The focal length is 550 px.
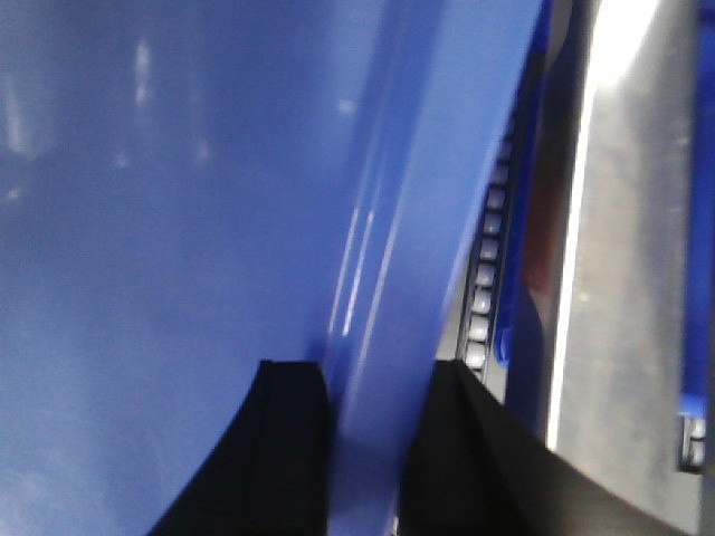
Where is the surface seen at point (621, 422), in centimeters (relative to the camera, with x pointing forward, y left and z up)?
(15.3, -7.3, -4.8)

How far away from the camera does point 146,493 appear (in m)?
0.161

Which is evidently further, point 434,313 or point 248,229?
point 248,229

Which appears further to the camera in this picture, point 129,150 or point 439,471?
point 129,150

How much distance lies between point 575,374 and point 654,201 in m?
0.059

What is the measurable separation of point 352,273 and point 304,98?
0.052 metres

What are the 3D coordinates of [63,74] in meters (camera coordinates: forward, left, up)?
(0.166, 0.087, 0.052)

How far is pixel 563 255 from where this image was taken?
16.6 cm

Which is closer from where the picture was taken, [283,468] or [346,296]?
[283,468]

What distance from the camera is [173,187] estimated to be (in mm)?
165

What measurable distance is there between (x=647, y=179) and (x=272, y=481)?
14.8 cm

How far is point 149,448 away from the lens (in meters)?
0.161

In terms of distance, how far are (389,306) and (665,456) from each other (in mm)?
105

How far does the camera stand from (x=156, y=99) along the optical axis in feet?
0.536

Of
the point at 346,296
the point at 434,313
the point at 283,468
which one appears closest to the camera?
the point at 283,468

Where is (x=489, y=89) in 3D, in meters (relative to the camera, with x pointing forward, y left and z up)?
(0.095, -0.023, 0.027)

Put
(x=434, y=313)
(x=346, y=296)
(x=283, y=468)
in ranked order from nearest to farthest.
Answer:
(x=283, y=468), (x=434, y=313), (x=346, y=296)

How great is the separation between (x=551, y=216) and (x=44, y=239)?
6.10 inches

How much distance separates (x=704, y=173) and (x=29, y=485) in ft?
0.738

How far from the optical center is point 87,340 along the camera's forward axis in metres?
0.166

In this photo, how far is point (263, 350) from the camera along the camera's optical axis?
16.2 centimetres

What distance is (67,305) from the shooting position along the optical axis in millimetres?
166

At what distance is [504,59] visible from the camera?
94 mm
